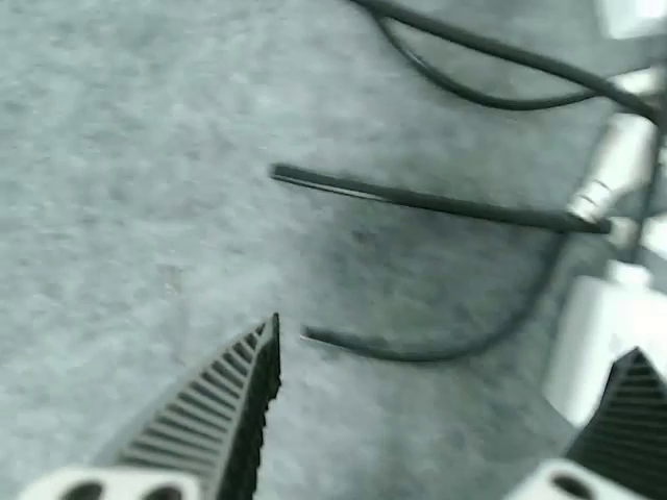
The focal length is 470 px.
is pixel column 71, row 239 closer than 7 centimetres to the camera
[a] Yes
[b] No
b
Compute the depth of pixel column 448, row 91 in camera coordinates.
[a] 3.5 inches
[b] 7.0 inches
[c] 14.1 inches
b
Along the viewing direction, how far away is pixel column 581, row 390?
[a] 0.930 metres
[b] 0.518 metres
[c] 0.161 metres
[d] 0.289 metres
c
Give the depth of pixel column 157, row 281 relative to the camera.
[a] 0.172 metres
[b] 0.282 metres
a
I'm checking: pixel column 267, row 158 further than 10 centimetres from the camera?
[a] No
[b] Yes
b
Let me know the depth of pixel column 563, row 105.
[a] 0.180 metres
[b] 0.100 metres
a
